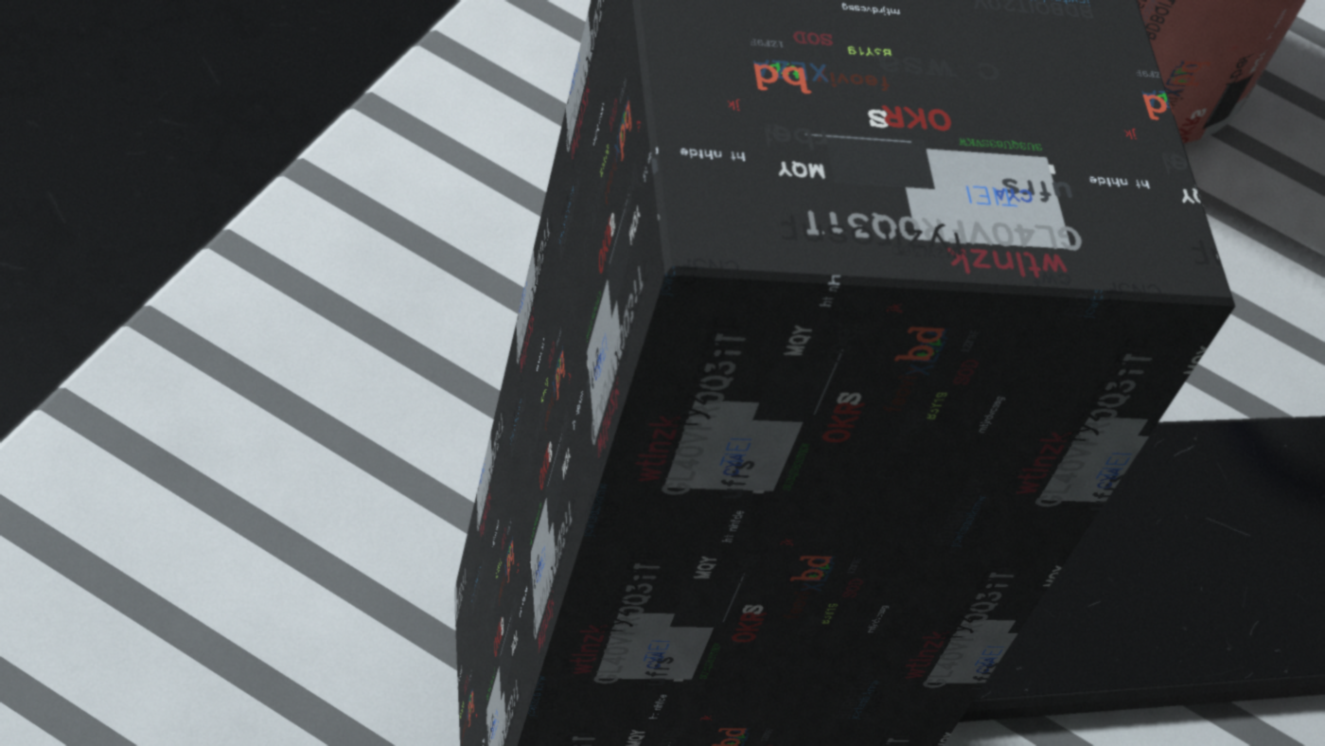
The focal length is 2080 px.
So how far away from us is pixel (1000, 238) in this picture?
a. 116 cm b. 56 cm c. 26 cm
c.

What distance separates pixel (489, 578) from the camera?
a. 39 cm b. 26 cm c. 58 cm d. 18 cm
a.

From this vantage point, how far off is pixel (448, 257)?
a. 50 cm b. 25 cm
a.

